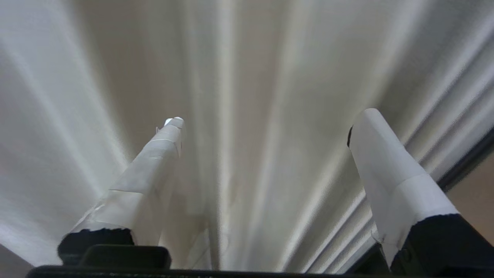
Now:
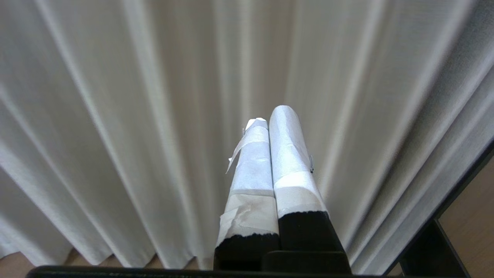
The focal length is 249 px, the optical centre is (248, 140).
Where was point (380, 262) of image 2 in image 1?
out of view
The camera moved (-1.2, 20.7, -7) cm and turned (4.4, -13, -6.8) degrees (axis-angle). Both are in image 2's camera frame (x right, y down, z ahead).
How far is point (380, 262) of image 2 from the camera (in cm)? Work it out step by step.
Match in image 1: out of view, so can't triangulate
Estimated depth ~ 84.2 cm
